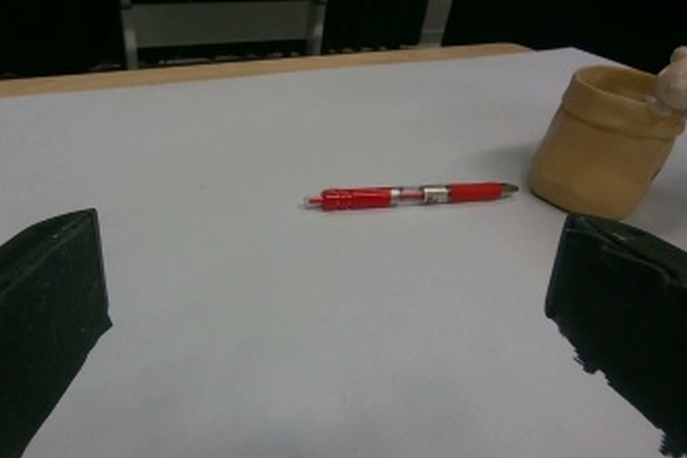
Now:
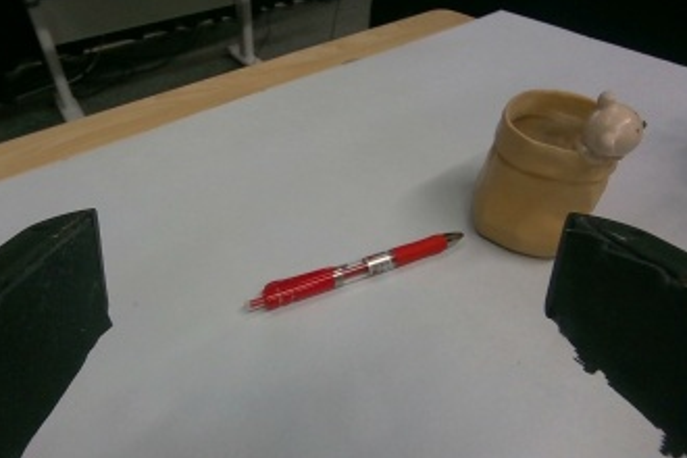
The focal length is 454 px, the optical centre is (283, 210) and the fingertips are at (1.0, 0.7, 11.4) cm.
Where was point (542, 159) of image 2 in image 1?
[609, 109]
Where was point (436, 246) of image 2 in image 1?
[491, 192]
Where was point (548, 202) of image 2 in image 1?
[610, 157]
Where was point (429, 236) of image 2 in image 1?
[486, 182]
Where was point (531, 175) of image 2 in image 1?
[596, 127]
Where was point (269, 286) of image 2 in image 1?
[328, 190]
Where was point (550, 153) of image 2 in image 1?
[618, 103]
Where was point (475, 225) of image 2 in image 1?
[531, 186]
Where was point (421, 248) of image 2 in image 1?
[477, 190]
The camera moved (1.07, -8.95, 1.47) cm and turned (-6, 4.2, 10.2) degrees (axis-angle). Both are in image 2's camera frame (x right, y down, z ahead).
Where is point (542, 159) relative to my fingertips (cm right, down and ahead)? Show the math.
Match in image 1: (609, 109)
Lens distortion: small
Without the rotation = (609, 109) rotated by (6, -4.2, -10.2) degrees = (545, 11)
Parallax in y = 11 - 159 = -148 px
Pixels from centre = 11 - 210 = -199 px
Depth = (focal length · move down - pixels from centre · move ahead) / parallax = (454 · (-8.95) - (-199) · 1.47) / (-148) = (-4063.3 - (-292.53)) / (-148) = -3770.77 / (-148) = 25.5 cm
Right of the camera ≈ 14.7 cm
Down from the camera ≈ -2.9 cm
Offset = (right, down, depth) - fingertips = (14.7, -2.9, 25.5) - (1.0, 0.7, 11.4) = (13.7, -3.6, 14.1) cm
If I closed now, would that point be between the fingertips? no
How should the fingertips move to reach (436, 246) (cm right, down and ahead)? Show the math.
Match in image 1: (491, 192)
Lens distortion: small
Without the rotation = (491, 192) rotated by (6, -4.2, -10.2) degrees = (444, 112)
Parallax in y = 112 - 246 = -134 px
Pixels from centre = 112 - 210 = -98 px
Depth = (focal length · move down - pixels from centre · move ahead) / parallax = (454 · (-8.95) - (-98) · 1.47) / (-134) = (-4063.3 - (-144.06)) / (-134) = -3919.24 / (-134) = 29.2 cm
Right of the camera = (x - centre x) · depth / focal length = (436 - 283) · 29.2 / 454 = 9.8 cm
Down from the camera = (y - centre y) · depth / focal length = (246 - 210) · 29.2 / 454 = 2.3 cm
Offset = (right, down, depth) - fingertips = (9.8, 2.3, 29.2) - (1.0, 0.7, 11.4) = (8.8, 1.6, 17.8) cm
If I closed now, would that point be between the fingertips? no
